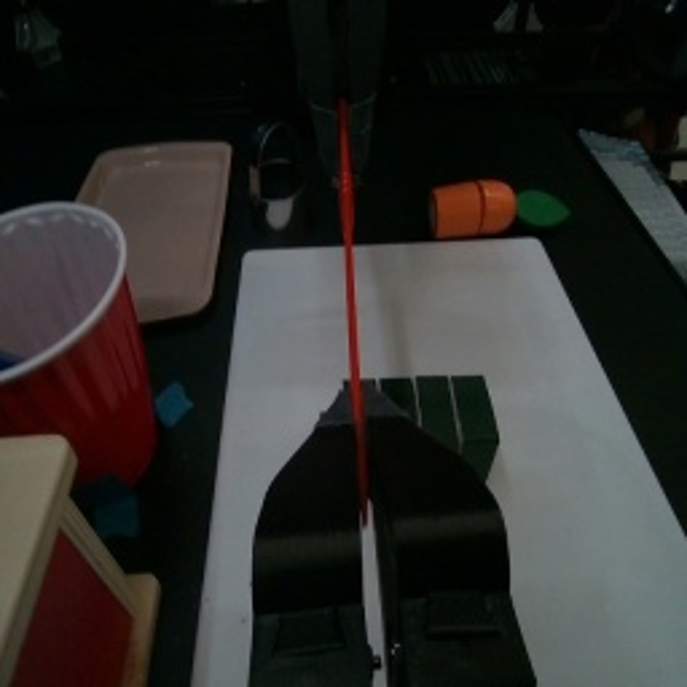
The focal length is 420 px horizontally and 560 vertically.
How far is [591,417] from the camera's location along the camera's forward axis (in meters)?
0.295

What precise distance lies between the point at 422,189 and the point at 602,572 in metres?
0.344

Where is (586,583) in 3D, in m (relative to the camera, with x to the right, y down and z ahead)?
(0.139, 0.100, 0.234)

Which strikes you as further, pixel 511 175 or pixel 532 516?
pixel 511 175

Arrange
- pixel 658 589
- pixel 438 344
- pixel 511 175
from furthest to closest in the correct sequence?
1. pixel 511 175
2. pixel 438 344
3. pixel 658 589

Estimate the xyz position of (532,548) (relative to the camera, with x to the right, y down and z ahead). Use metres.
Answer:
(0.113, 0.089, 0.245)

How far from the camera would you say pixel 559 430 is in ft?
0.951

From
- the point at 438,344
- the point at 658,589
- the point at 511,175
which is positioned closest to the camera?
the point at 658,589

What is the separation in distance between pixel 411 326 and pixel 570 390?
12.5 cm

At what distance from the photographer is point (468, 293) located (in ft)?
1.194

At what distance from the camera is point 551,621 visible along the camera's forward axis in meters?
0.224

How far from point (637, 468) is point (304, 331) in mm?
247

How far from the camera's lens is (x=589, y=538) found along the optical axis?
24.8 centimetres

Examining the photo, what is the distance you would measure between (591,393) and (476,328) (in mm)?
91

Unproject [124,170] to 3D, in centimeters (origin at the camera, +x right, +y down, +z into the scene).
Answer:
(-26.3, -16.2, 49.2)

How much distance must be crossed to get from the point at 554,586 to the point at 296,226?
320 mm

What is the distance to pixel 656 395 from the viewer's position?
30.7cm

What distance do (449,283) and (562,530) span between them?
18.1 centimetres

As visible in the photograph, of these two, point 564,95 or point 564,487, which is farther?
point 564,95

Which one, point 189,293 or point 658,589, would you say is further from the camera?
point 189,293

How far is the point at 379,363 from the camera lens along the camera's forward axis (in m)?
0.324

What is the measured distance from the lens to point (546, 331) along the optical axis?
0.339m

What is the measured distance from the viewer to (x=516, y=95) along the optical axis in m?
0.622
